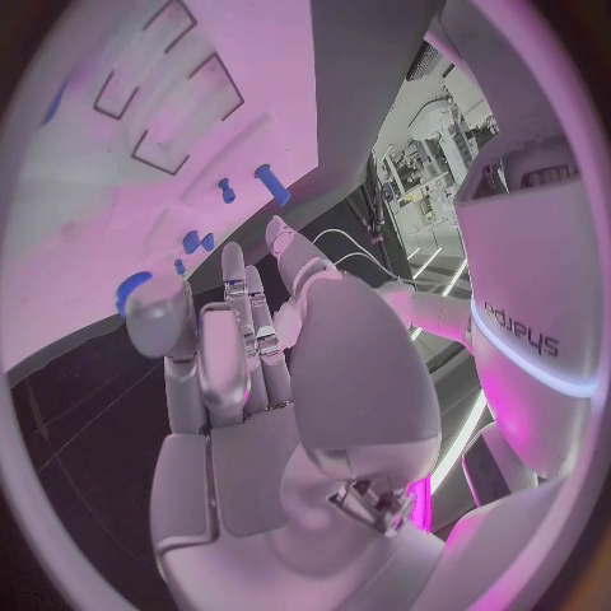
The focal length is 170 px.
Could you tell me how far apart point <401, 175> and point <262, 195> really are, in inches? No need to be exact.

~136 in

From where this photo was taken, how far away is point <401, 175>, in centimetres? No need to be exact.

Its depth is about 249 cm.

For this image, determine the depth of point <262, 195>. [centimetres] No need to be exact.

The camera is 25 cm from point <262, 195>.

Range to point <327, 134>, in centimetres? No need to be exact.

19 cm, roughly.

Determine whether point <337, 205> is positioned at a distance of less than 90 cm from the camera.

yes

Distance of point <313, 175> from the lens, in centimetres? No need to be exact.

Roughly 29 cm from the viewpoint.

